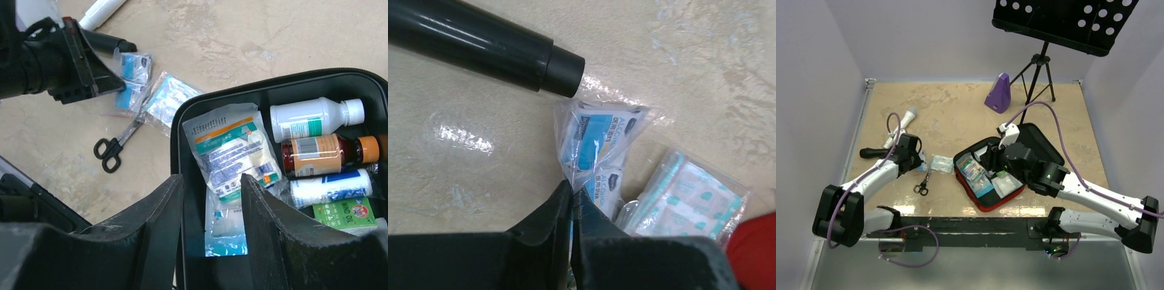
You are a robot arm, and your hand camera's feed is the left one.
[INFO] fingertip-to-gauze packet located at 232,148 distance: 187 millimeters
[INFO] camera-to-brown bottle located at 327,154 distance: 283 millimeters
[INFO] L/R of the white bottle located at 316,117 w.r.t. gripper: right
[INFO] side shift to align with the white roll located at 331,187: right 127 millimeters
[INFO] TCP advance needed to reach the white roll located at 331,187: 69 millimeters
[INFO] sideways offset of the brown bottle located at 327,154 from fingertips: right 122 millimeters
[INFO] gripper advance to level with the white bottle located at 316,117: 132 millimeters
